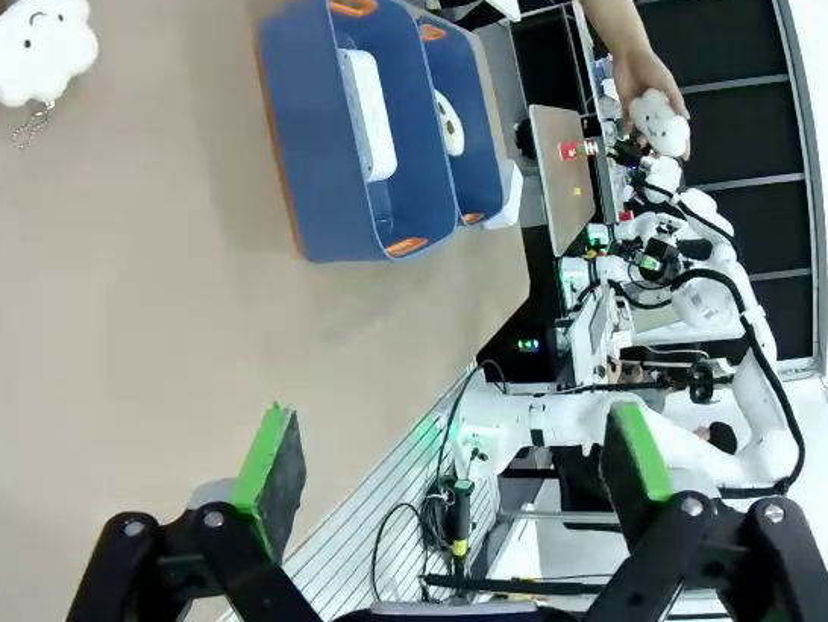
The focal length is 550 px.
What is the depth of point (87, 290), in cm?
31.7
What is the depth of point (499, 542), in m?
1.225
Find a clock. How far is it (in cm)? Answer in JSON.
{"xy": [366, 114], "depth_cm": 50.8}
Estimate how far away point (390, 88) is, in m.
0.649
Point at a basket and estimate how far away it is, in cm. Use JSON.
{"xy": [301, 152], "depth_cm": 49.5}
